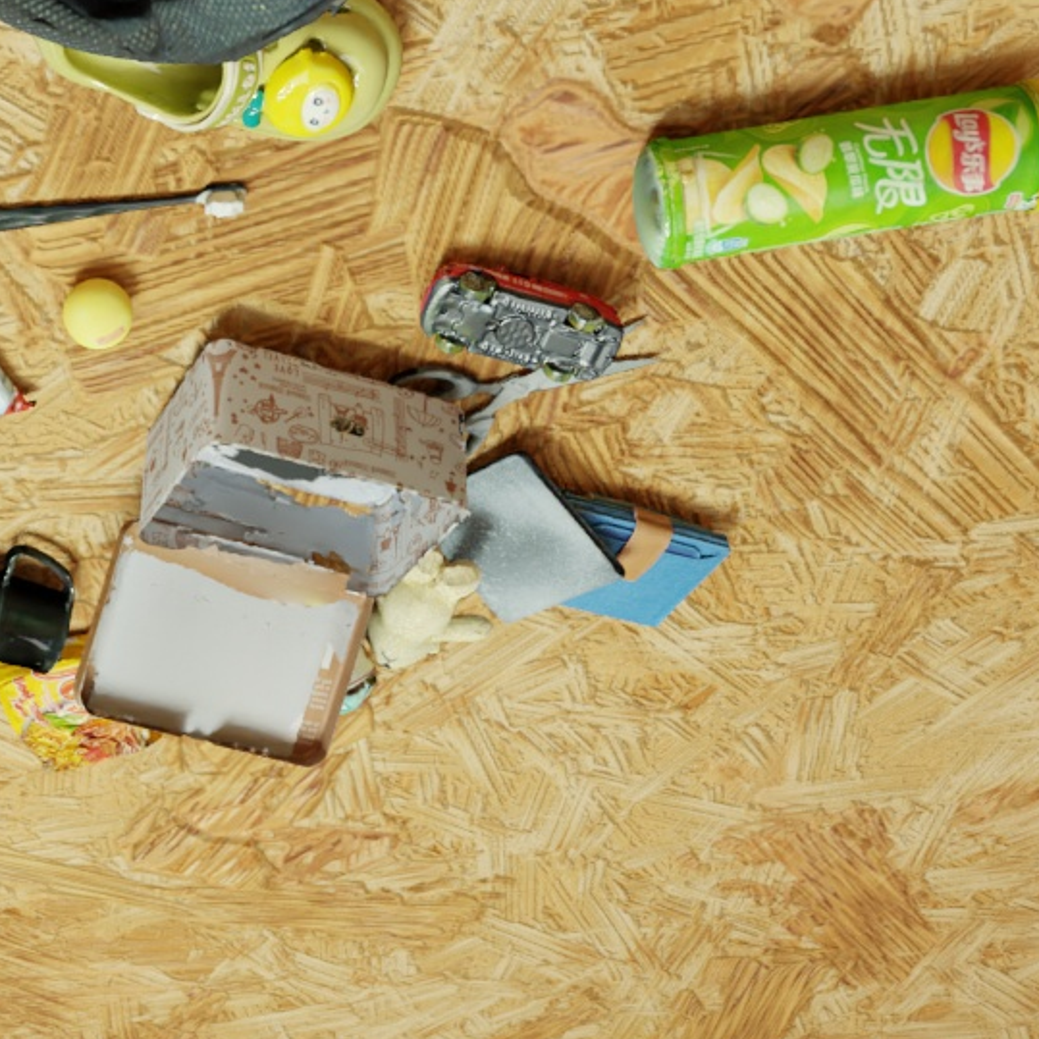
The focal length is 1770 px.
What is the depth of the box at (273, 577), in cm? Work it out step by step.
Edges: (338, 371), (227, 747)
Actual span ≈ 24.7 cm
Span in pixels = √((338 − 227)² + (747 − 371)²) = 392 px
Distance from the camera = focal length × actual span ÷ span in pixels = 1770 × 24.7 ÷ 392 = 111.5 cm
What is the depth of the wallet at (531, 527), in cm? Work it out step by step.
Edges: (471, 473), (570, 599)
Actual span ≈ 10.6 cm
Span in pixels = √((570 − 471)² + (599 − 473)²) = 160 px
Distance from the camera = focal length × actual span ÷ span in pixels = 1770 × 10.6 ÷ 160 = 117.3 cm
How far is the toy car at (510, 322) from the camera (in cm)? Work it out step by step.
Edges: (426, 294), (618, 350)
Actual span ≈ 11.8 cm
Span in pixels = √((618 − 426)² + (350 − 294)²) = 200 px
Distance from the camera = focal length × actual span ÷ span in pixels = 1770 × 11.8 ÷ 200 = 104.4 cm
